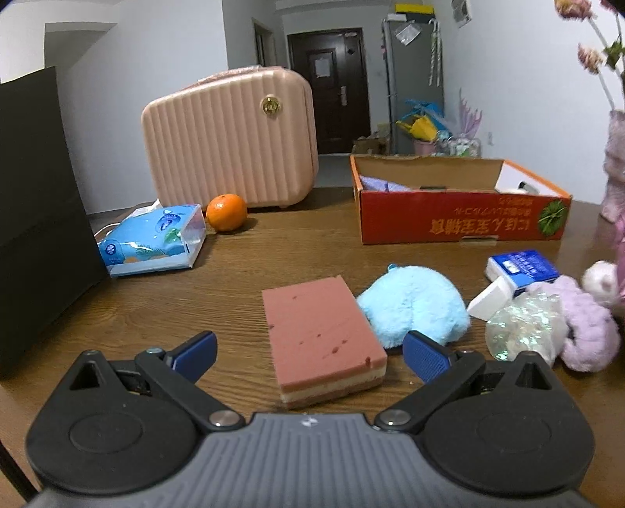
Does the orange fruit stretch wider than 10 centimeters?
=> no
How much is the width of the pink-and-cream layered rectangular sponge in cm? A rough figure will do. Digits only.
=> 7
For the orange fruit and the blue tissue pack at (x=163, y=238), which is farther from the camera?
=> orange fruit
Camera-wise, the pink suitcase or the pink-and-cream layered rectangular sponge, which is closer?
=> pink-and-cream layered rectangular sponge
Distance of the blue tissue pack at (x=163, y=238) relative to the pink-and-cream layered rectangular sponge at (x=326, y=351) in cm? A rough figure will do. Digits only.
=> 26
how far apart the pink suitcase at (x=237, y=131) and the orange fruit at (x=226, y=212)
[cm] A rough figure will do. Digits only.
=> 13
